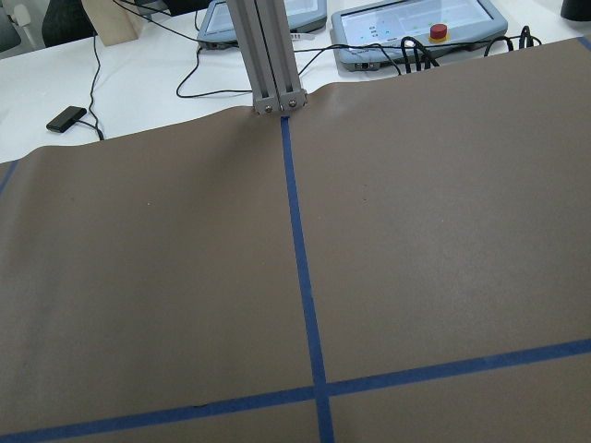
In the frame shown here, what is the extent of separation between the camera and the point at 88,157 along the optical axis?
592 millimetres

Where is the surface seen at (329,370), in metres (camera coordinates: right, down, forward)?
(0.026, 0.117, 0.331)

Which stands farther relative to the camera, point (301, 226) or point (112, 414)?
point (301, 226)

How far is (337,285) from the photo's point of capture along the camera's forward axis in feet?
1.245

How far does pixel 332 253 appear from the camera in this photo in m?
0.404

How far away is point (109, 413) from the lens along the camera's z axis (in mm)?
343

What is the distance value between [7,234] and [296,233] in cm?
36.1

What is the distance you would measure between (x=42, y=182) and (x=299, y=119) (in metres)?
0.355

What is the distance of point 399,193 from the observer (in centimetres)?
43.7

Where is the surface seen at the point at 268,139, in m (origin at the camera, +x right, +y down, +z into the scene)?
(-0.035, -0.101, 0.536)

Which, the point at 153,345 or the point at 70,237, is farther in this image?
the point at 70,237

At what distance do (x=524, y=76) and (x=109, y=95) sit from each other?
2.636 feet

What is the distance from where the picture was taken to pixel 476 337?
326 millimetres

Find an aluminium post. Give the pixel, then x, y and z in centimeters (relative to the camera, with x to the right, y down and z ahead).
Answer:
(269,55), at (-3.2, -19.7, 51.2)

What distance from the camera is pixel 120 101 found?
0.903 m

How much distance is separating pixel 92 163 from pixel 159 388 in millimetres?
355

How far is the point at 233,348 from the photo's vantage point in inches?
14.17
